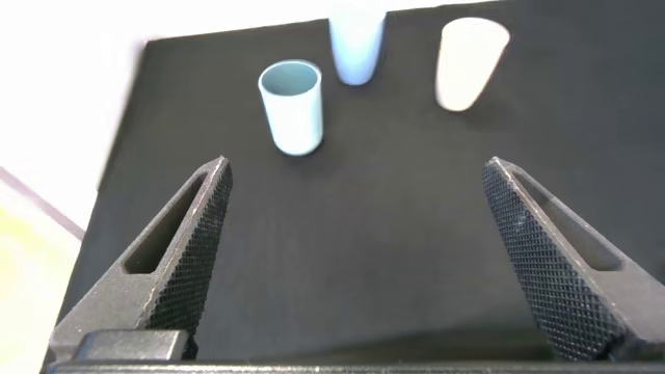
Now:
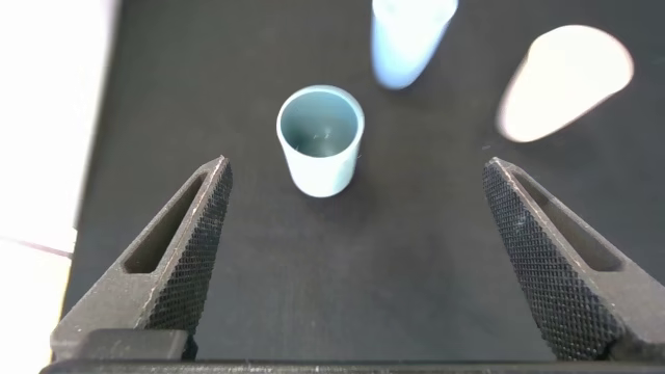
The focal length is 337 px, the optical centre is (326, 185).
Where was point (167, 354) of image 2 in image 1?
on the gripper
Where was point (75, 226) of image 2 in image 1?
[98, 189]
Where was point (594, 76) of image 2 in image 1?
[489, 44]
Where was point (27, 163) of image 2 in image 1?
[69, 133]
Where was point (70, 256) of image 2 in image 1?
[91, 209]
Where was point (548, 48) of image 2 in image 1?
[454, 30]
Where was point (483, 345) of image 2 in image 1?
[436, 246]
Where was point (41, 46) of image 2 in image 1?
[88, 60]
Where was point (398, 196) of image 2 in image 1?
[360, 151]
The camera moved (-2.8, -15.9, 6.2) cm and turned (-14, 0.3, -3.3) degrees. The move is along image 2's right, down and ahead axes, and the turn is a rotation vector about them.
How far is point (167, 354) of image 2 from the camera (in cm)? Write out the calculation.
Same point in image 1: it moves with the camera, so can't triangulate
Estimated depth ~ 6.2 cm
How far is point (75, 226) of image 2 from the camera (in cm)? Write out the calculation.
Same point in image 1: (98, 189)
Lens distortion: small
Without the rotation = (98, 189) rotated by (14, -0.3, 3.3) degrees = (90, 91)
Disparity in y = 91 - 226 = -135 px
Pixels from centre = 91 - 185 = -94 px
Depth = (focal length * move down - pixels from centre * move ahead) / disparity = (337 * (-15.9) - (-94) * 6.2) / (-135) = (-5358.3 - (-582.8)) / (-135) = -4775.5 / (-135) = 35.4 cm
